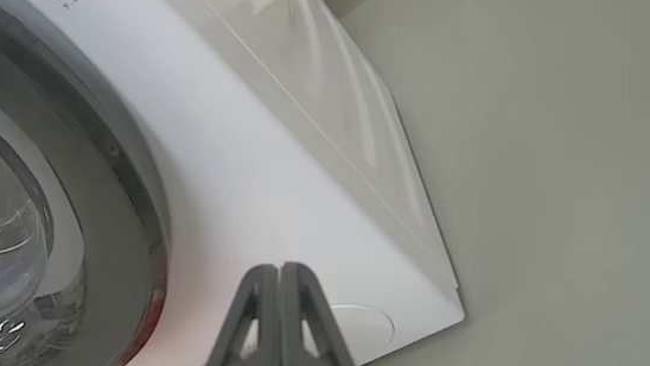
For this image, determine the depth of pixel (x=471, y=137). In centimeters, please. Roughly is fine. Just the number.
80

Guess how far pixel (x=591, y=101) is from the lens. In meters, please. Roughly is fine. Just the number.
0.72

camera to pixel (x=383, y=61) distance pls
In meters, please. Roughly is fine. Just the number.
1.06

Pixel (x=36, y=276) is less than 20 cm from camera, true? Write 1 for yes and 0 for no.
0

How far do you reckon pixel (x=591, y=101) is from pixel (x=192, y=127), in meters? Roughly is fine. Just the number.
0.51

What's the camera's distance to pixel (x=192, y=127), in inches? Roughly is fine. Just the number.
16

